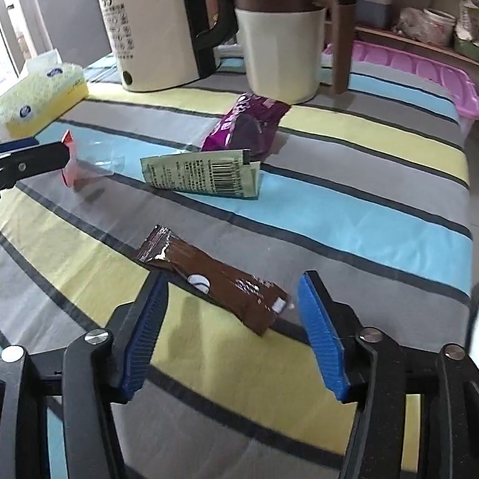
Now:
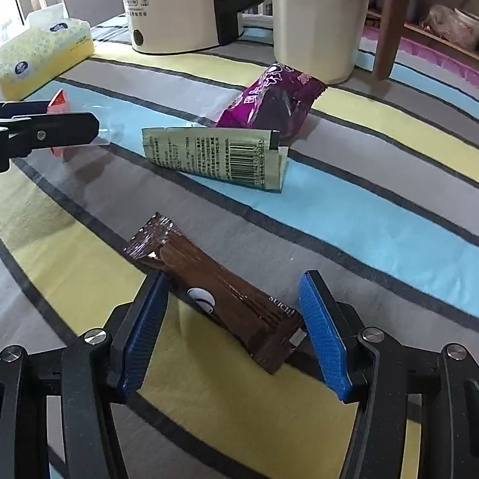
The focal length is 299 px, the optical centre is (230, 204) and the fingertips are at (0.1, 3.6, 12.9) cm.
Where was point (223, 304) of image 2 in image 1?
[217, 285]
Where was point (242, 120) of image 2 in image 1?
[221, 143]
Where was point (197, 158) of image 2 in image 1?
[187, 178]
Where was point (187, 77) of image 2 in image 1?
[173, 111]
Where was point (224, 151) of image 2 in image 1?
[208, 170]
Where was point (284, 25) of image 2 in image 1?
[252, 57]
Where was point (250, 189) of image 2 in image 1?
[232, 198]
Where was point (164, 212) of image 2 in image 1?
[164, 223]
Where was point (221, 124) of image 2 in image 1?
[204, 149]
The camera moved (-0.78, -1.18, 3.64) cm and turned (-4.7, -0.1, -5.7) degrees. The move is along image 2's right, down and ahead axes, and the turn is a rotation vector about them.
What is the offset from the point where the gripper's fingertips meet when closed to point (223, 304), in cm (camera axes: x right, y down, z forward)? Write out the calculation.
Same point in image 1: (217, 285)
Lens distortion: small
Corrected for the turn = (217, 285) rotated by (4.7, 0.1, 5.7) degrees = (211, 258)
Shift in y = 258 - 304 = -46 px
Pixels from centre = 258 - 204 = 54 px
Depth = (focal length * move down - pixels from centre * move ahead) / shift = (299 * (-1.18) - 54 * 3.64) / (-46) = (-352.82 - 196.56) / (-46) = -549.38 / (-46) = 11.9 cm
Right of the camera ≈ -0.3 cm
Down from the camera ≈ 4.2 cm
From the fingertips = (right, down, depth) - fingertips = (-0.3, 4.2, 11.9) - (0.1, 3.6, 12.9) = (-0.4, 0.6, -1.0) cm
If I closed now, would that point be between the fingertips? yes
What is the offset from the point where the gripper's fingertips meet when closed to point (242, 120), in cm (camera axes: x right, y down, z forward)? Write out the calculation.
Same point in image 1: (221, 143)
Lens distortion: small
Corrected for the turn = (221, 143) rotated by (4.7, 0.1, 5.7) degrees = (229, 116)
Shift in x = 229 - 242 = -13 px
Pixels from centre = 229 - 230 = -1 px
Depth = (focal length * move right - pixels from centre * move ahead) / shift = (299 * (-0.78) - (-1) * 3.64) / (-13) = (-233.22 - (-3.64)) / (-13) = -229.58 / (-13) = 17.7 cm
Right of the camera ≈ 0.7 cm
Down from the camera ≈ -5.1 cm
From the fingertips = (right, down, depth) - fingertips = (0.7, -5.1, 17.7) - (0.1, 3.6, 12.9) = (0.6, -8.7, 4.8) cm
If I closed now, would that point be between the fingertips? no
